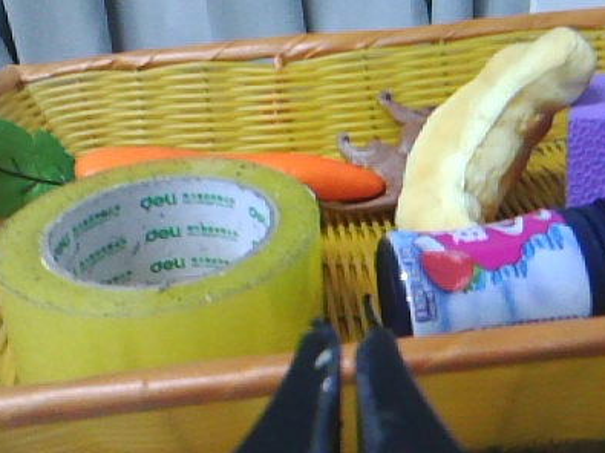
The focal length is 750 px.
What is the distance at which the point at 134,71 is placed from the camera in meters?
0.421

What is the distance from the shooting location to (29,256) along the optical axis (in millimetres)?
251

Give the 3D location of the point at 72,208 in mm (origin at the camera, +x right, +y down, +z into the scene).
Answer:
(-84, -7, 282)

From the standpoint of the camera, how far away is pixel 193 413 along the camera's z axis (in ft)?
0.600

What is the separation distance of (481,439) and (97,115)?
0.290 meters

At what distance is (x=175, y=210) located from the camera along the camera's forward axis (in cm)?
30.7

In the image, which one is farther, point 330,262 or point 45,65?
point 45,65

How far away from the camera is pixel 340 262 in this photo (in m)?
0.335

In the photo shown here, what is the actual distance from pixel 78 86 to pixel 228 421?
284mm

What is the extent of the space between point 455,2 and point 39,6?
33.7 cm

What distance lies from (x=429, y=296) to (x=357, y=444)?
15.1cm

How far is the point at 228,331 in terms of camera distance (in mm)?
227

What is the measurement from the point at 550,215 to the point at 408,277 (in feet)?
0.185

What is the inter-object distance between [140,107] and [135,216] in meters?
0.137

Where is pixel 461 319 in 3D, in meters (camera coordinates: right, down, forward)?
(0.050, 0.029, 0.237)

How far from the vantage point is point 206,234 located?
0.312 m

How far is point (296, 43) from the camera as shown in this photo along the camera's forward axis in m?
0.421

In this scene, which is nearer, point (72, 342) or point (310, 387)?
point (310, 387)

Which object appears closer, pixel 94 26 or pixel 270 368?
pixel 270 368

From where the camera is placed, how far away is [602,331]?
0.567 ft

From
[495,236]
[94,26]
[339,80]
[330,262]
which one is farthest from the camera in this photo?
[94,26]

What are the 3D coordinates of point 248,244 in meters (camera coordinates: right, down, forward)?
(-0.021, 0.007, 0.302)

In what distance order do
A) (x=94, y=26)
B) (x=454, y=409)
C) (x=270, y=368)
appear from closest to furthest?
(x=270, y=368)
(x=454, y=409)
(x=94, y=26)
